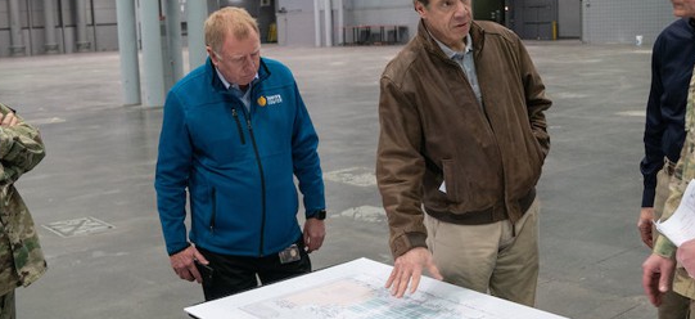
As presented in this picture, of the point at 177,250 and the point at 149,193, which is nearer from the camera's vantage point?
the point at 177,250

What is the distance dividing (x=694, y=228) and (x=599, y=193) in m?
4.94

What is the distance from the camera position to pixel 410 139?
2684 millimetres

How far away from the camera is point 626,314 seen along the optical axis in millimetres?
4094

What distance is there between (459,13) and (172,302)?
267cm

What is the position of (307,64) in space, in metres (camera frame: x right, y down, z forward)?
(-1.13, -2.67, 22.54)

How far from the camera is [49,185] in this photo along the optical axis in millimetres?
7723

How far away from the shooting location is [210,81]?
2.93 meters

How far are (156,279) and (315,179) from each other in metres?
2.03

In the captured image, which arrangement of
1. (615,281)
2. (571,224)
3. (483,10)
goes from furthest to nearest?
(483,10)
(571,224)
(615,281)

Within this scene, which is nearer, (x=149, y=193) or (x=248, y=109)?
(x=248, y=109)

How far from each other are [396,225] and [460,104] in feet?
1.49

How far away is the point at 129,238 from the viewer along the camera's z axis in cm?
581

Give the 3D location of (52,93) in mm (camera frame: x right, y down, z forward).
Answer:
(-6420, -1437, 17244)

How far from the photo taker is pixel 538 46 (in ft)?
91.1

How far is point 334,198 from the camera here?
22.4ft

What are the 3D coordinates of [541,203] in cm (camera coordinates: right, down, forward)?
(154, 35, 642)

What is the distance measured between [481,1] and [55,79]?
18.5 m

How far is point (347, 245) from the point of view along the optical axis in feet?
17.9

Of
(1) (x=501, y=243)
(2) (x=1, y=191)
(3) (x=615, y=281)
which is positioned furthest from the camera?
(3) (x=615, y=281)

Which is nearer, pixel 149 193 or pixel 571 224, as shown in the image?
pixel 571 224

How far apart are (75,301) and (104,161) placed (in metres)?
4.56

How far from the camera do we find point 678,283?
215cm
